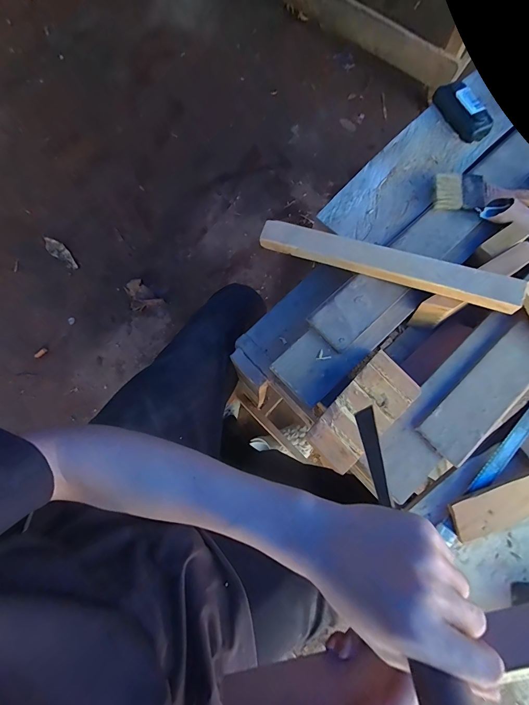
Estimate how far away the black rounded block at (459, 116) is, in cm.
52.9
